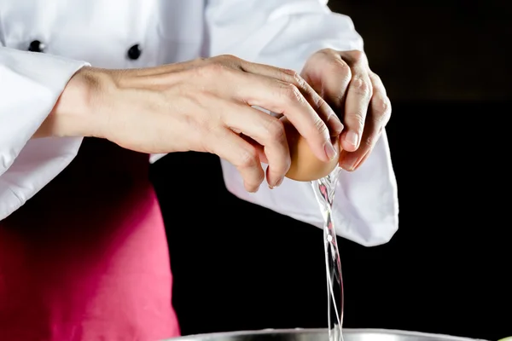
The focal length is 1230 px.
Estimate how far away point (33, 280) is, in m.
0.883
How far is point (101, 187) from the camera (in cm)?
93.1
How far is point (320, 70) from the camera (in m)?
0.807
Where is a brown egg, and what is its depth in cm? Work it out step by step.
Pixel: (306, 157)
Edge pixels: (281, 118), (322, 176)
Size in pixels = sqrt((322 - 281)^2 + (176 - 118)^2) = 71 px
Actual size: about 4.3 cm
Distance from the camera = focal length * actual size / size in pixels = 1230 * 4.3 / 71 = 74.5 cm
